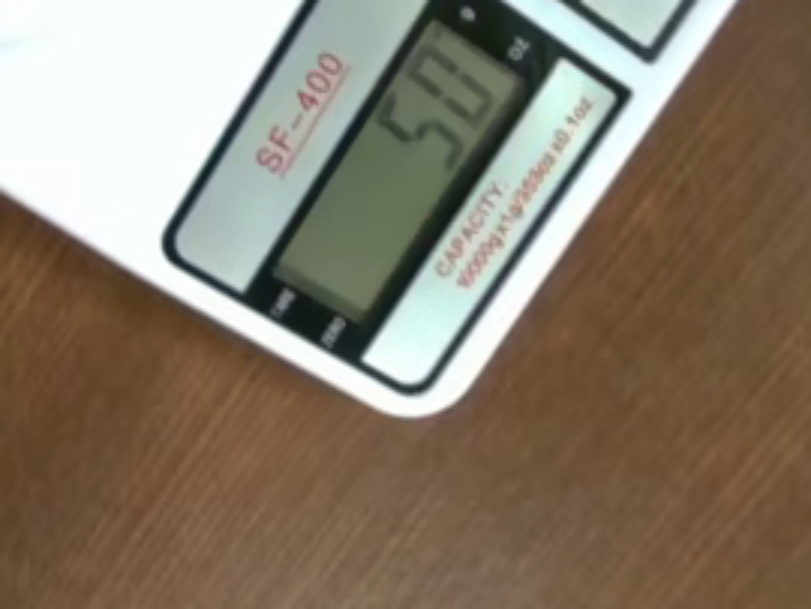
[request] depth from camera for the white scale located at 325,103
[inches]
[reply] 6.5 in.
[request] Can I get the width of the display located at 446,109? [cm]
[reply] 2.1 cm.
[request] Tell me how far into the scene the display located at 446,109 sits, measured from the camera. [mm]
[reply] 169 mm.
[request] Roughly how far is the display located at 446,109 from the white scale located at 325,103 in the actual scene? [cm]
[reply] 2.1 cm.
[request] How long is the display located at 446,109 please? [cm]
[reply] 5.2 cm.
